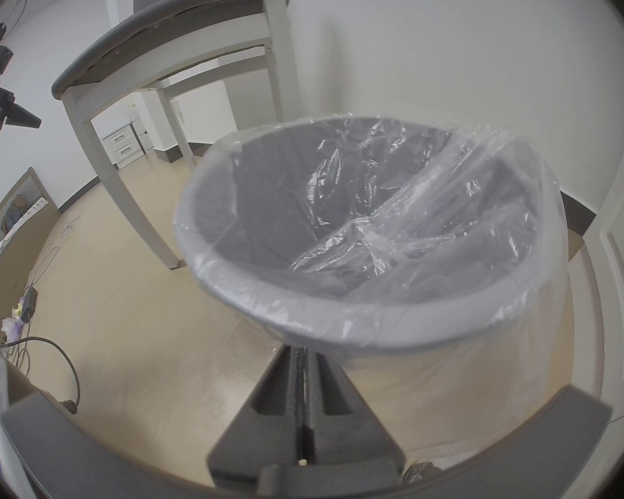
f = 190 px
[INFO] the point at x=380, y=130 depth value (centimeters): 17.7
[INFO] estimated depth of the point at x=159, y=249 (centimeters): 34.0
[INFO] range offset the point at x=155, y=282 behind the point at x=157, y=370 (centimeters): 12.8
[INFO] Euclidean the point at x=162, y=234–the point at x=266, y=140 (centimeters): 51.9
